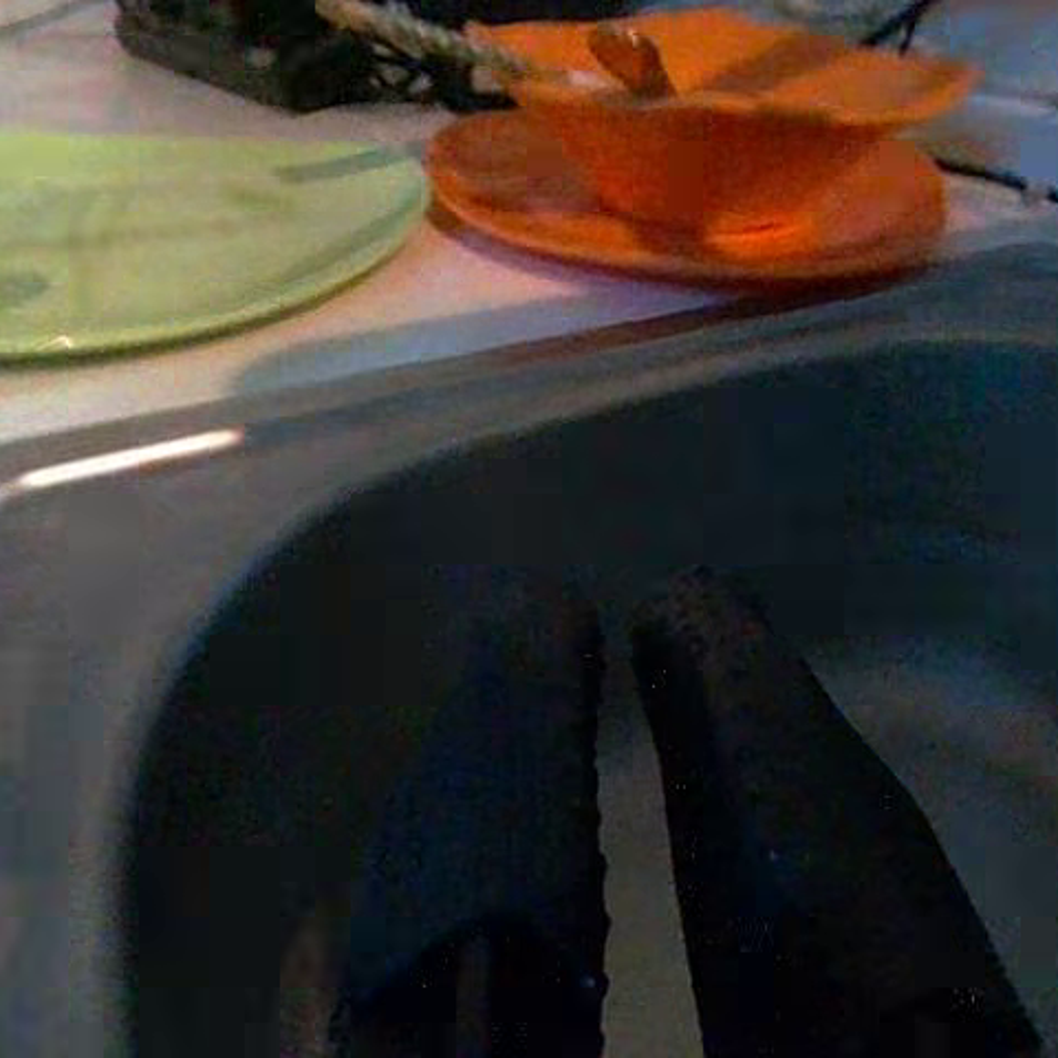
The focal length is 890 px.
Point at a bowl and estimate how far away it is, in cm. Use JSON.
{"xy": [697, 166], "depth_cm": 31.4}
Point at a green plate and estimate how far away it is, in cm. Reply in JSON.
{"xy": [5, 243], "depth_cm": 32.2}
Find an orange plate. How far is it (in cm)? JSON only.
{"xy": [505, 177], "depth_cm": 38.5}
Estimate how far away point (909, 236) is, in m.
0.336
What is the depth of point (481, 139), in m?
0.409
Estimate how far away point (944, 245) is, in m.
0.356
